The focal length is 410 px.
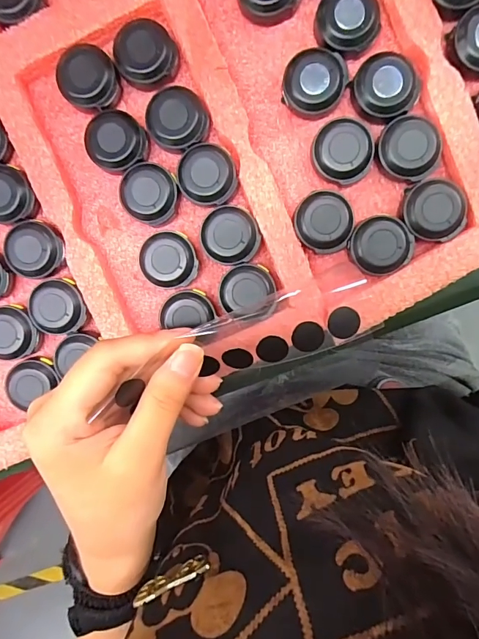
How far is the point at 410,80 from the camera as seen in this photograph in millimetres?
191

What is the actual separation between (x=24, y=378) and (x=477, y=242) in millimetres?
239

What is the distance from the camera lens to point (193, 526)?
0.716 feet

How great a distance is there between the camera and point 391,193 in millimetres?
209

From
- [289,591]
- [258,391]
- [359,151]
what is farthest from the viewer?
[258,391]

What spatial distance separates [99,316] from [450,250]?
0.585 ft

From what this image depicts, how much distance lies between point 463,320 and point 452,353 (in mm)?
687

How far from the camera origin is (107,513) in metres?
0.161

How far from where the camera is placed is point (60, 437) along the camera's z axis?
0.157m

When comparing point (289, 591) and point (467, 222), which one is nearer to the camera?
point (289, 591)

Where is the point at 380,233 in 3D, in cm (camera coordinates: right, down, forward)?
(6.8, -4.2, 20.0)

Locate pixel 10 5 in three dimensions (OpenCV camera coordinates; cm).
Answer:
(-11.1, -15.2, 20.0)

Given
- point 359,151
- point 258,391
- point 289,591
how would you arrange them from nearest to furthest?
point 289,591, point 359,151, point 258,391

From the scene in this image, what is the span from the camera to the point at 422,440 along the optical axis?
0.231 metres

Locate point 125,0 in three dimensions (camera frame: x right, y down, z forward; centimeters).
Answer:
(-5.5, -15.3, 19.8)

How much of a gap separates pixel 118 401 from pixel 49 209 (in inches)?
4.32

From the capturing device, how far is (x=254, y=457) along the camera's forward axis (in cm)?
23.0

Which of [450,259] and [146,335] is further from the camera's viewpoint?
[450,259]

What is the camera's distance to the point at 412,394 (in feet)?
0.896

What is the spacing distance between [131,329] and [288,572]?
13.3cm

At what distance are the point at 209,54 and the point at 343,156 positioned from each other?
80mm

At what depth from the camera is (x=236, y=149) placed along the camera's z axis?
0.202 m
